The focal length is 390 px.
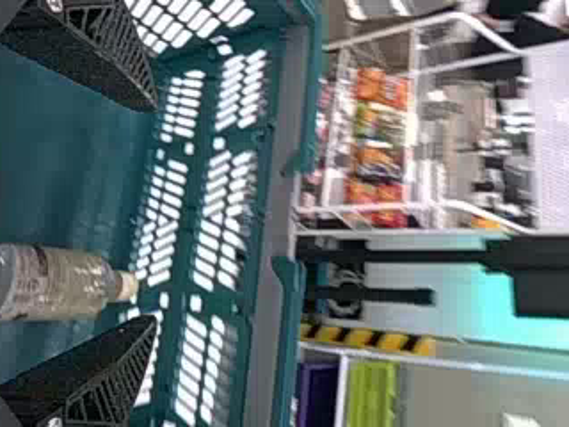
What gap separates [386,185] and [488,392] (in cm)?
109.4

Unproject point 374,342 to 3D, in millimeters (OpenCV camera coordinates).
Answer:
(471, 675, 1992)

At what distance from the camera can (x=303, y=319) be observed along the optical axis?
2.335 metres

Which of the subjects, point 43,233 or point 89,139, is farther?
point 89,139

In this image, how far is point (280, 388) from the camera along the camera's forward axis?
313 mm

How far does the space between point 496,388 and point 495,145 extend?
6400mm

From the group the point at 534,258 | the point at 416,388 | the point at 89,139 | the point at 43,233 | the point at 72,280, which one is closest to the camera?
the point at 72,280

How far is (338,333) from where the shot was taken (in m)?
2.137

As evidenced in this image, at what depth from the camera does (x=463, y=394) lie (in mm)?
1730

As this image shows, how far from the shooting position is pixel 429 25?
4.322ft

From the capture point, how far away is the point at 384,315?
2.067 m

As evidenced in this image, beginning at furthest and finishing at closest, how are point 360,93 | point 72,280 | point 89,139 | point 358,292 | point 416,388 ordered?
point 416,388 > point 358,292 > point 360,93 > point 89,139 > point 72,280

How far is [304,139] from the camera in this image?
362 millimetres

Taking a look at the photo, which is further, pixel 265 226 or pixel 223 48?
pixel 223 48

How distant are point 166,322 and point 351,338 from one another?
1.797 metres

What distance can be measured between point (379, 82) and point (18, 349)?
57.53 inches

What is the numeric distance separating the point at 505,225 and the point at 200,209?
1064 millimetres

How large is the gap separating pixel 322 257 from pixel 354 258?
0.401 feet

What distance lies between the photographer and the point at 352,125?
1.497 metres

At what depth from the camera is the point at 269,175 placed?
374 mm

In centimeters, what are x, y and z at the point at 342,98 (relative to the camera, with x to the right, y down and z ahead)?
(23.3, -46.0, 153.1)

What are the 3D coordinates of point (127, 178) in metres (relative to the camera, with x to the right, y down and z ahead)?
(-0.189, -0.042, 0.480)

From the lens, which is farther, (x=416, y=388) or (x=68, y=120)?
(x=416, y=388)
